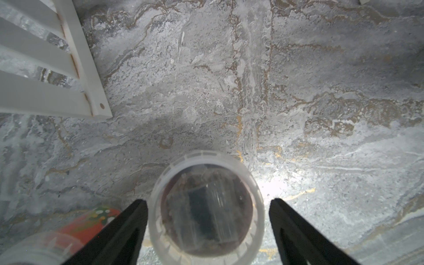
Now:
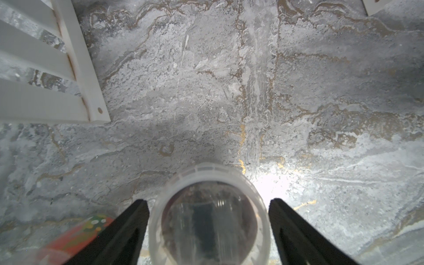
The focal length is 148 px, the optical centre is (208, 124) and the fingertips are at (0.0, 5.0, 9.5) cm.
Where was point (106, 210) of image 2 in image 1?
[110, 202]
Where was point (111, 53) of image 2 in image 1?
[112, 52]
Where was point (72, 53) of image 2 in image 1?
[75, 52]
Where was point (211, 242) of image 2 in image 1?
[209, 224]
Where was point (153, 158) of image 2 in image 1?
[153, 151]
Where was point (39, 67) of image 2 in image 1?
[45, 65]
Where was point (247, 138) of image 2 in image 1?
[243, 129]
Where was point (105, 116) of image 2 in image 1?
[107, 111]
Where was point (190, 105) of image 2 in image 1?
[187, 99]
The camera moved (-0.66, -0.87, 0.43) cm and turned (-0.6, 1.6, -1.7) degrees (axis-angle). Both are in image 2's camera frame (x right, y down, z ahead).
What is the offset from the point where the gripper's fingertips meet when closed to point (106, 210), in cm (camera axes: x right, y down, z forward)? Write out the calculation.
Match in image 1: (110, 202)
Lens distortion: small
Without the rotation = (110, 202) rotated by (0.6, -1.6, 1.7) degrees = (102, 198)
Shift in y = 198 − 210 = -12 px
Pixels from centre = 198 − 124 = 74 px
Depth = (focal length × move down − pixels from centre × move ahead) ÷ shift = (148 × (-0.87) − 74 × 0.43) ÷ (-12) = (-128.76 − 31.82) ÷ (-12) = -160.58 ÷ (-12) = 13.4 cm
Right of the camera ≈ -9.2 cm
Down from the camera ≈ 7.3 cm
From the fingertips = (right, down, depth) − fingertips = (-9.2, 7.3, 13.4) − (0.0, 5.0, 9.5) = (-9.2, 2.3, 3.9) cm
Between the fingers? no
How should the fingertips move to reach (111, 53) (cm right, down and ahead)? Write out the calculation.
Match in image 1: (112, 52)
Lens distortion: small
Without the rotation = (112, 52) rotated by (0.6, -1.6, 1.7) degrees = (108, 46)
Shift in y = 46 − 53 = -7 px, too small to triangulate
Estimated depth ≈ 14.3 cm
Right of the camera ≈ -9.4 cm
Down from the camera ≈ -6.4 cm
From the fingertips = (right, down, depth) − fingertips = (-9.4, -6.4, 14.3) − (0.0, 5.0, 9.5) = (-9.4, -11.4, 4.8) cm
Between the fingers? no
